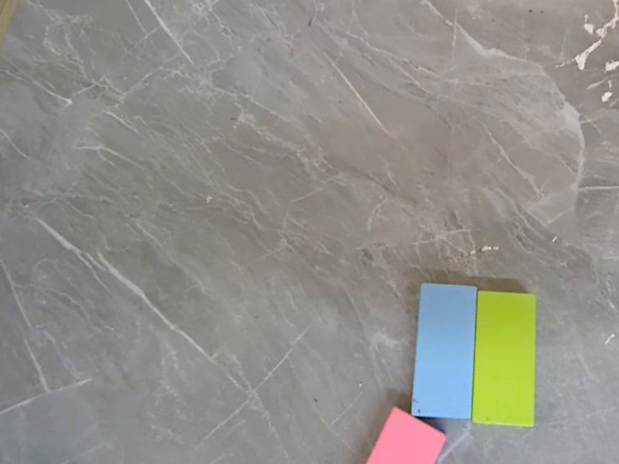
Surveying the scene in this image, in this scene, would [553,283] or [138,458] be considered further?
[138,458]

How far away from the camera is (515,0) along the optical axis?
32.9cm

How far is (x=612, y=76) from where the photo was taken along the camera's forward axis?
29.8 cm

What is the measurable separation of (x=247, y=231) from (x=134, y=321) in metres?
0.069

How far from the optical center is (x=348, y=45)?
1.133 ft

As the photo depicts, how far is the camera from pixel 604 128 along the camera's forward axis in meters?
0.291

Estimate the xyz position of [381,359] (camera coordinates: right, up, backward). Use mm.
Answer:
(38, -61, -288)

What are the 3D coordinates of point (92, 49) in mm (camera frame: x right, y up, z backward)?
(-120, 103, -382)

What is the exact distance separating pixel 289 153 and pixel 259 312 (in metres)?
0.085

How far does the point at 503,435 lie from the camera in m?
0.262

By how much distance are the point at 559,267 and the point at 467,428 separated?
0.302ft

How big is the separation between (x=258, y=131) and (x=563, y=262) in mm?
187

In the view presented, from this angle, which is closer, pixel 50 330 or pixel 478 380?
pixel 478 380

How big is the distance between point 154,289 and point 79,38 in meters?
0.158

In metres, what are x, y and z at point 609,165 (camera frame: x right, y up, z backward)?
(0.170, 0.036, -0.284)

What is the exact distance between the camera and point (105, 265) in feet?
1.112

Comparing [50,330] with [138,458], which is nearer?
[138,458]

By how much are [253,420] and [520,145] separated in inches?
7.77

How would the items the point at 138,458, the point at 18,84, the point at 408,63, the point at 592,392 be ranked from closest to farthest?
1. the point at 592,392
2. the point at 138,458
3. the point at 408,63
4. the point at 18,84

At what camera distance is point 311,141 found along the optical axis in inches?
13.09

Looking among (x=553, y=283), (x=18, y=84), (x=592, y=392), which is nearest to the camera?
(x=592, y=392)

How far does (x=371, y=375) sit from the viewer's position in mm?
287

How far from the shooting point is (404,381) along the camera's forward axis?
0.925ft
